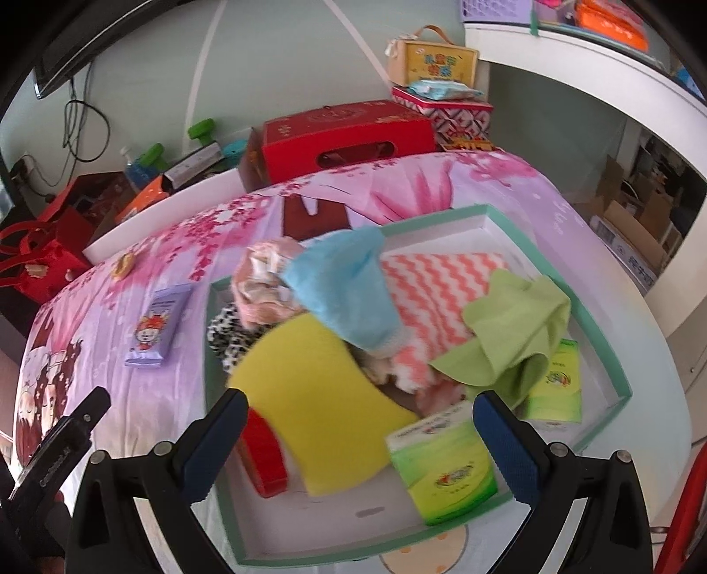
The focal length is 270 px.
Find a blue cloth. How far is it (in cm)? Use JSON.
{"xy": [337, 280], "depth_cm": 13.2}
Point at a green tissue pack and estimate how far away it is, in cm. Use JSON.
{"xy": [440, 457], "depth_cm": 11.3}
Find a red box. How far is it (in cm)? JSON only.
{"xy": [330, 136], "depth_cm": 42.0}
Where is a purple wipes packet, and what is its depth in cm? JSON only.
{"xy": [155, 330], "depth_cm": 22.2}
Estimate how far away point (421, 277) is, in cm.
21.1
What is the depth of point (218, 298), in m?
0.24
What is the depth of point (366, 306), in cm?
14.2
